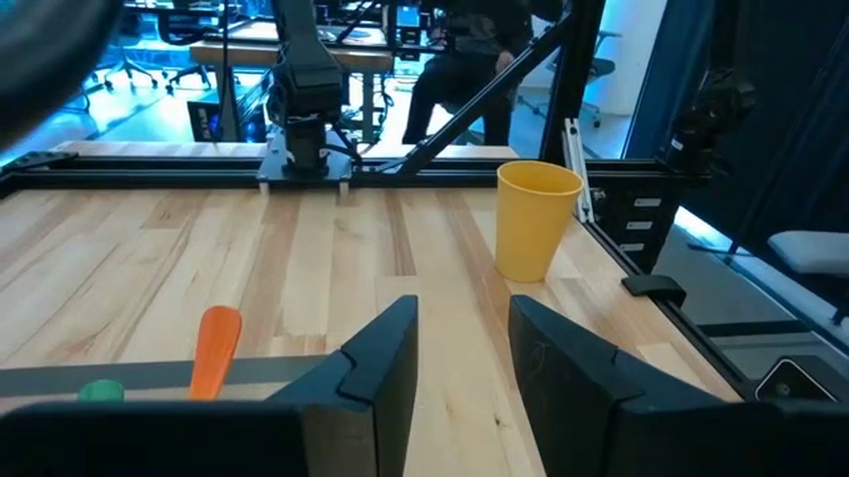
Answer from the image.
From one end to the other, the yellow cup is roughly 12.3 cm.
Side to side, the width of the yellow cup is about 6.9 cm.
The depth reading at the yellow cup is 39.5 cm.
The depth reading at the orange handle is 20.3 cm.
